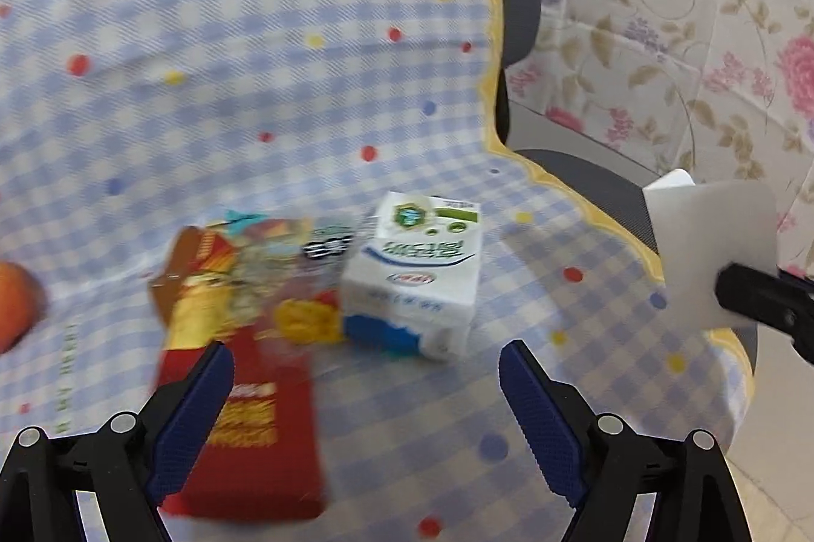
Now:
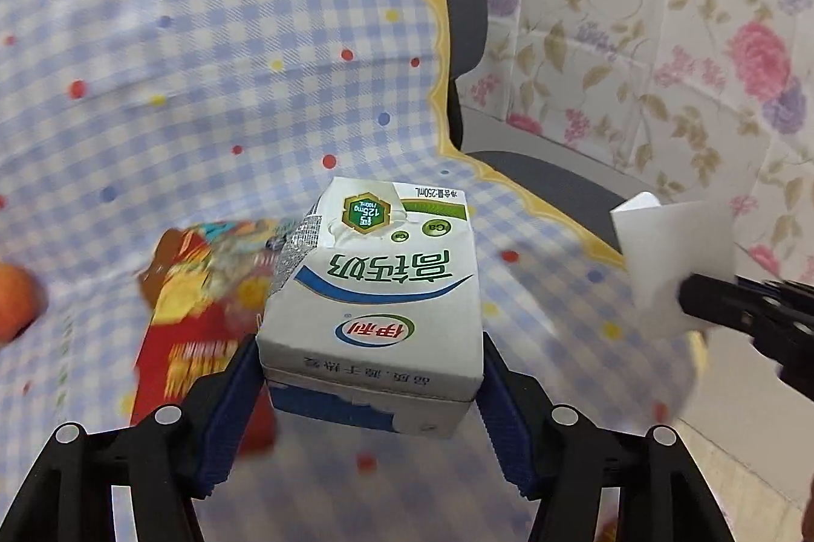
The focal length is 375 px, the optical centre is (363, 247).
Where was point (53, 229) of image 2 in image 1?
[52, 225]
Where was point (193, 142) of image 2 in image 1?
[215, 127]
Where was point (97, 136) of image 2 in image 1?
[101, 119]
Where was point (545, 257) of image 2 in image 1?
[608, 275]
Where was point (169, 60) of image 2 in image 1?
[188, 31]
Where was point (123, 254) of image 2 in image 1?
[132, 254]
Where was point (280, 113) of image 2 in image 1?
[317, 97]
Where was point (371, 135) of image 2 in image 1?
[415, 126]
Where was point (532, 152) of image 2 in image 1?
[571, 150]
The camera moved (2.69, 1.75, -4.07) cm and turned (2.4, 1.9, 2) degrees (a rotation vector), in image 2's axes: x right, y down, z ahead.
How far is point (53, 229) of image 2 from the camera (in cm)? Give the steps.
Match in image 1: (52, 225)
Lens distortion: too large to triangulate
Depth ≈ 25.2 cm
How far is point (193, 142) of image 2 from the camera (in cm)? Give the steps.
Match in image 1: (215, 127)
Lens distortion: too large to triangulate
Depth ≈ 30.1 cm
